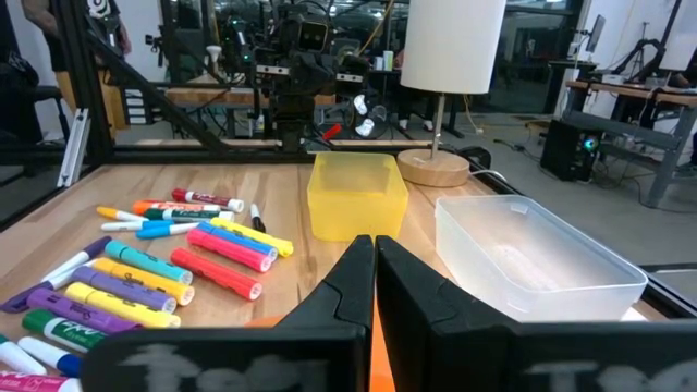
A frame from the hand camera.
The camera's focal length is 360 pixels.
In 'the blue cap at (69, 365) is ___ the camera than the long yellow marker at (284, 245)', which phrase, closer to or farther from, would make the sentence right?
closer to
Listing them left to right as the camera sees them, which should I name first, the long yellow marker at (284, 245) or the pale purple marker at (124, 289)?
the pale purple marker
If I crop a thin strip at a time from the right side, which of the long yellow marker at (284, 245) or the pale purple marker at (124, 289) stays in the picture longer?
the pale purple marker
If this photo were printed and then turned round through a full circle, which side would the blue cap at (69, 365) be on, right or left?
left
